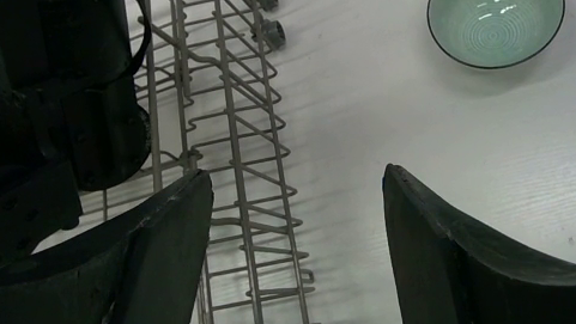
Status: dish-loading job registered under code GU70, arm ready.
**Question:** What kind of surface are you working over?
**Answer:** It's a plain, smooth, whitish-grey surface.

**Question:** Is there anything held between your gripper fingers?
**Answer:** No, nothing is between them.

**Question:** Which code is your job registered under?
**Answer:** GU70

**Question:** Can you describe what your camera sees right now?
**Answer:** I'm looking down at a pale surface with a grey wire rack on the left and a greenish bowl with a dark rim at the upper right. Two dark gripper fingers reach in from the bottom of the view. A bulky black object covers part of the rack at the left edge.

**Question:** Does the pale teal bowl seen at column 495, row 10 lie left or right of the jaws? Answer in a sentence.
**Answer:** From the hand's current position, the pale teal bowl seen at column 495, row 10 is to the right.

**Question:** how much further does the gripper need to advance to be level with the pale teal bowl seen at column 495, row 10
Answer in a sentence.
**Answer:** Projected onto the approach axis, the distance from the fingertips to the pale teal bowl seen at column 495, row 10 comes to 0.279 m.

